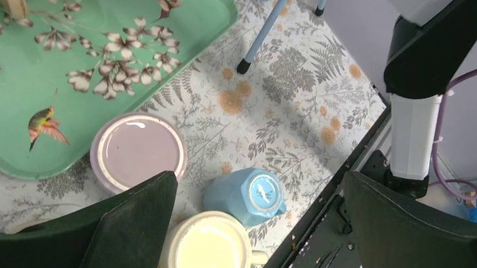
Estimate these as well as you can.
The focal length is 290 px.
- Would the cream mug seen at (208, 254) survive a crop that discards everything to the right of the gripper?
a) yes
b) no
- a)
- In a photo editor, should I drag the blue mug seen at (248, 197) left or right to bring it horizontally closer to the lilac mug seen at (138, 151)?
a) right
b) left
- b)
- If I draw an arrow from the gripper to the lilac mug seen at (138, 151), does it point left or right?
a) right
b) left
- b)
